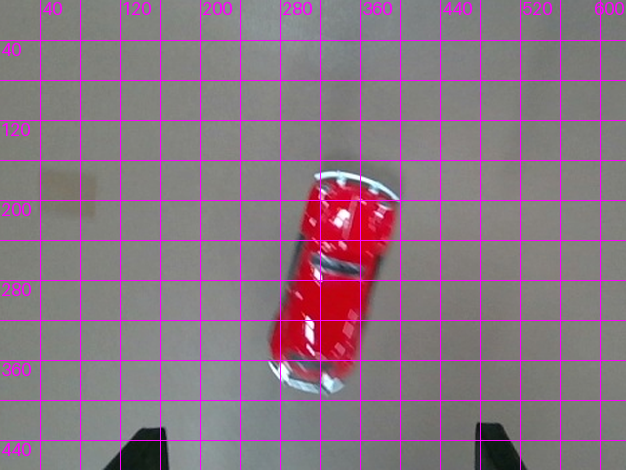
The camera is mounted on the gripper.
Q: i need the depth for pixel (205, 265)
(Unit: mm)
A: Approximately 281 millimeters.
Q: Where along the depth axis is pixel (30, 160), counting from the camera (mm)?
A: Approximately 278 millimeters.
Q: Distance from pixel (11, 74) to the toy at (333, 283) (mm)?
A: Approximately 191 millimeters.
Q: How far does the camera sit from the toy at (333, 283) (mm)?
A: Approximately 255 millimeters.
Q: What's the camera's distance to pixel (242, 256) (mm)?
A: Approximately 279 millimeters.
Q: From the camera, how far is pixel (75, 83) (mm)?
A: Approximately 269 millimeters.
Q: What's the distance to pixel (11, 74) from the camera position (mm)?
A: Approximately 271 millimeters.
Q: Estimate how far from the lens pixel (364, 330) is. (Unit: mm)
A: Approximately 281 millimeters.
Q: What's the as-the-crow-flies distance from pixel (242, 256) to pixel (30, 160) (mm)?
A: Approximately 118 millimeters.
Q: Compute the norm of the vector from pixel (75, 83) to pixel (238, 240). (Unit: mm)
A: Approximately 111 millimeters.
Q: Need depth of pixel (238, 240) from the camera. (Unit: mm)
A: Approximately 278 millimeters.
